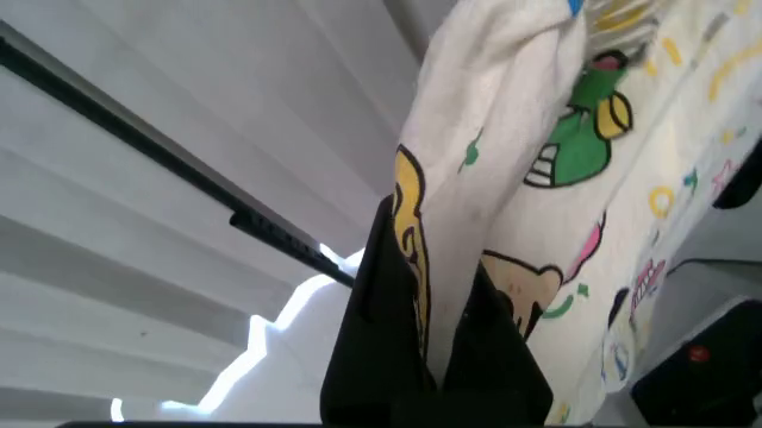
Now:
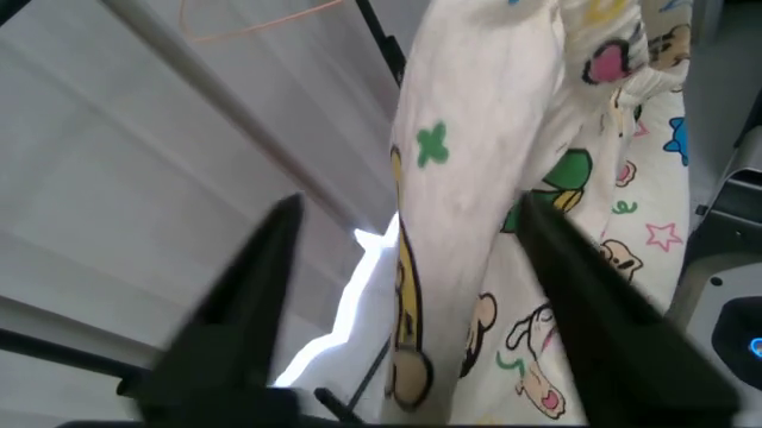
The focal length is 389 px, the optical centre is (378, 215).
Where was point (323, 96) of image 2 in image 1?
out of view
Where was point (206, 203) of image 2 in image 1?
[324, 65]
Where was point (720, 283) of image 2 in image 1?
out of view
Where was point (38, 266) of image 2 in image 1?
[168, 93]
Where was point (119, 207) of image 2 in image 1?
[244, 49]
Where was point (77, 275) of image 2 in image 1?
[199, 110]
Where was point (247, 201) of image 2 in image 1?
[363, 72]
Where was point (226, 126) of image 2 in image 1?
out of view
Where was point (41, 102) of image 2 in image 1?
out of view
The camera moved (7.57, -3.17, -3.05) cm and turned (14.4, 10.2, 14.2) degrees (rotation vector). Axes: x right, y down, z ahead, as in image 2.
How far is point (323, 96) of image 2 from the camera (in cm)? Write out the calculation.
Same point in image 1: out of view, so can't triangulate
Depth by eye ~ 103.4 cm
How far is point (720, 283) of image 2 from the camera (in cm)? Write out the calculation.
Same point in image 1: out of view, so can't triangulate
Depth by eye ~ 29.1 cm
